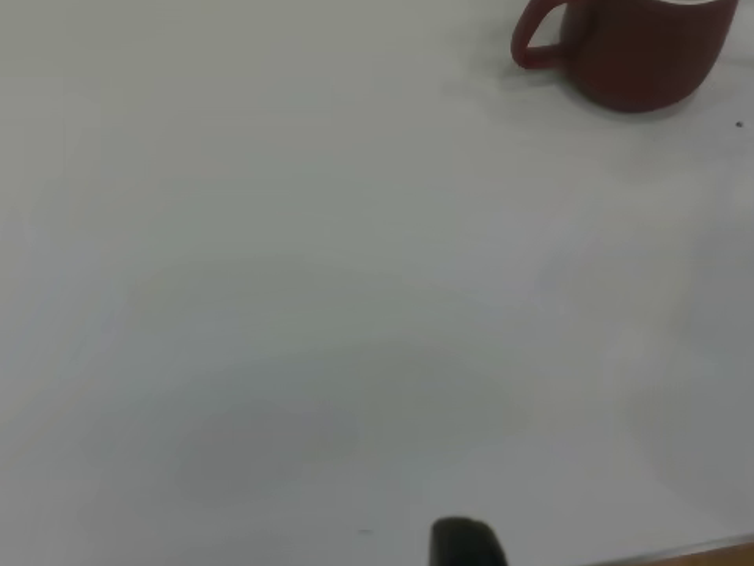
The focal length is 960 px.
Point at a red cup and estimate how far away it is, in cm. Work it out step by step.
Position in the image: (641, 38)
Edges: (512, 44), (723, 44)
Apparent size = 723 - 512 = 211 px
Real size ~ 11.7 cm
Distance from the camera = focal length * real size / apparent size = 960 * 11.7 / 211 = 53.2 cm
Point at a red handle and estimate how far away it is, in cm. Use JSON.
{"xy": [541, 8], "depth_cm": 55.7}
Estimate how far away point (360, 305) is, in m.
0.536
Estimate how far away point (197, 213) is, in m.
0.562
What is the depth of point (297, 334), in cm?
52.9
